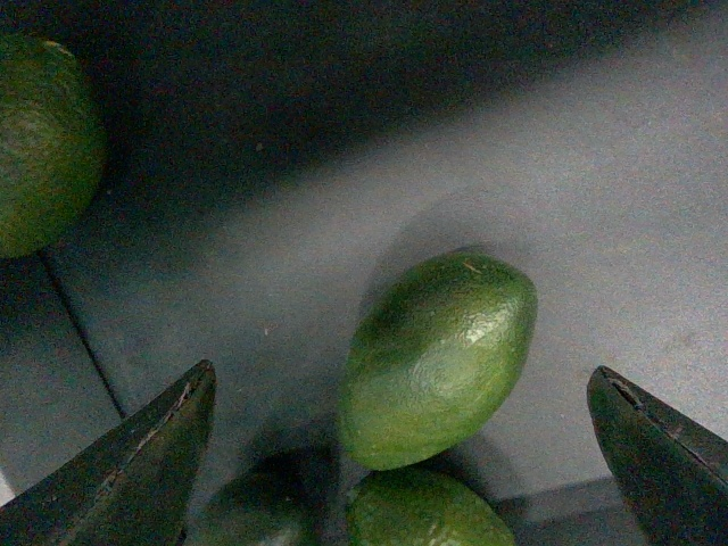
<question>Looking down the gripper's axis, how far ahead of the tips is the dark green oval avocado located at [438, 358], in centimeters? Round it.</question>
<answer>Approx. 3 centimeters.</answer>
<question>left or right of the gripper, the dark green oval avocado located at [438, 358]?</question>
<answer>Right, judging by the image.</answer>
